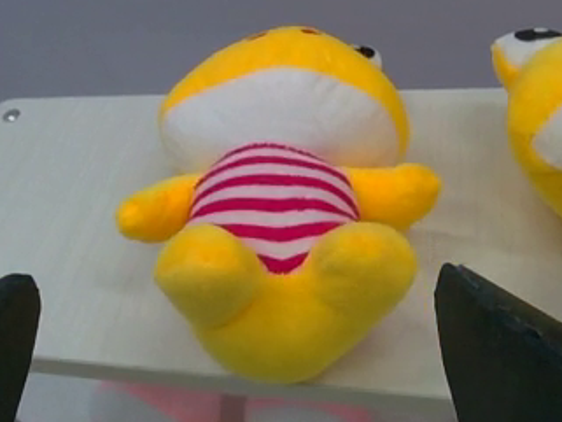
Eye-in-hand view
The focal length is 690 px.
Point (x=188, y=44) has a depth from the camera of 60.5 cm.
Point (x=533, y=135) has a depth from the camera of 26.5 cm.
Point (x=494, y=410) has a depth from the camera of 11.4 cm.
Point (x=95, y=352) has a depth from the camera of 31.3 cm.
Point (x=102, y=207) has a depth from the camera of 37.8 cm.
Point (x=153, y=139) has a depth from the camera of 41.1 cm.
